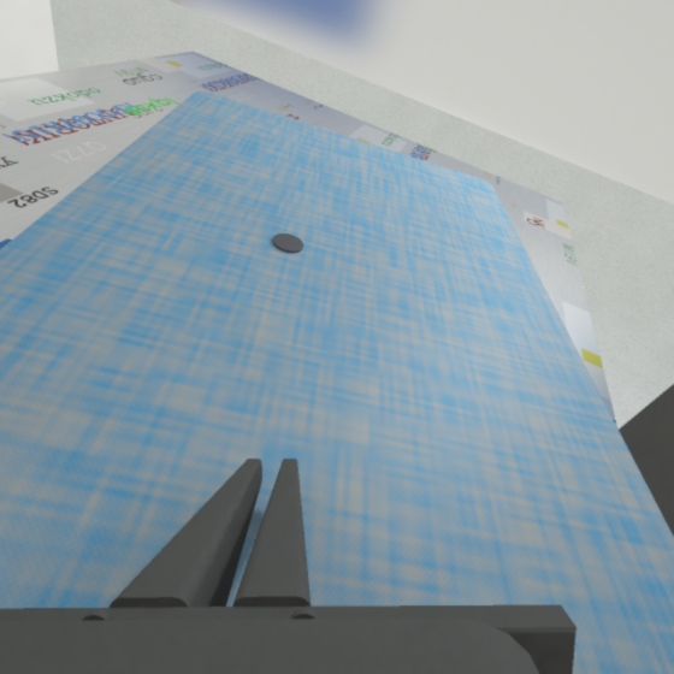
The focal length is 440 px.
Operator: What's the z-distance of pixel (502,281) from the camera? Answer in cm.
Robot: 33.5
Operator: Looking at this photo, what's the depth of the coin located at (288,243)? Answer in cm.
Robot: 28.5
Operator: Check which of pixel (409,417) and pixel (411,210) is farther from the camera.
Robot: pixel (411,210)
Operator: Depth estimate for pixel (667,306), please. Answer in cm.
Robot: 230.9
Operator: What depth does the camera see pixel (343,130) at? Answer in cm.
Robot: 50.1
Operator: Depth check: is pixel (129,232) in front of pixel (605,313) from the camera's point of view?
Robot: Yes.
Operator: Pixel (129,232) from the coin located at (288,243), distance? Answer in cm.
Robot: 9.4
Operator: How far is pixel (605,313) away from pixel (502,281)? Answer in cm.
Robot: 205.8
